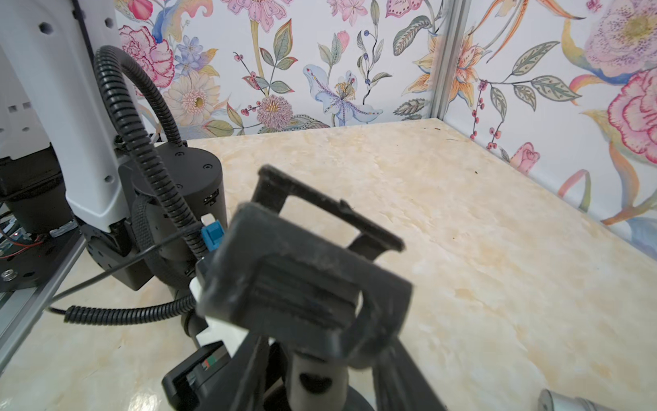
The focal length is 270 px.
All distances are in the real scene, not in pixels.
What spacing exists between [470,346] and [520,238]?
18.6 centimetres

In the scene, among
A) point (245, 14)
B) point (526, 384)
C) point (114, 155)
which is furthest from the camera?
point (245, 14)

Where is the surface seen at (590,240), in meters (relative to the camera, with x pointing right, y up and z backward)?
(0.349, -0.042, -0.378)

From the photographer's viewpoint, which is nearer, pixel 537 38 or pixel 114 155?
pixel 114 155

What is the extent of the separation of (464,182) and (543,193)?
121 mm

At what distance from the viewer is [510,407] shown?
0.236 metres

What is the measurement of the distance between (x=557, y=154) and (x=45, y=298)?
0.756m

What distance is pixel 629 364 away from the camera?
0.263 metres

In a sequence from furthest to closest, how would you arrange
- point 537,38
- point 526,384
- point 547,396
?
1. point 537,38
2. point 526,384
3. point 547,396

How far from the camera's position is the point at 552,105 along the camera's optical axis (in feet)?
1.545

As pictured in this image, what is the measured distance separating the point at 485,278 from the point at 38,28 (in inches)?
16.77

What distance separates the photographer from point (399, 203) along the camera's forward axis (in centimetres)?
43.5

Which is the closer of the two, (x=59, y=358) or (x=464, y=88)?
(x=59, y=358)

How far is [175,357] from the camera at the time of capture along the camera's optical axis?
0.253 metres

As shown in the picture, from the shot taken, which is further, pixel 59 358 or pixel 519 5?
pixel 519 5

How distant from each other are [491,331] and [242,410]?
29.4 centimetres

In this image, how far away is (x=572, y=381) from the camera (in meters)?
0.251

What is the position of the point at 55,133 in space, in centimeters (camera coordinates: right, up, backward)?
(-17.3, 4.2, -16.2)

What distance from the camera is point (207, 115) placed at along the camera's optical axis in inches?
24.85

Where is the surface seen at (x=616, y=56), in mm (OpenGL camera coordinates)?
(403, 196, -380)

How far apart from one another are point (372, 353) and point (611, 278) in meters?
0.416

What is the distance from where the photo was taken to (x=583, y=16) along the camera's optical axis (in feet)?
1.333

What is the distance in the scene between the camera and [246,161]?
1.755 ft
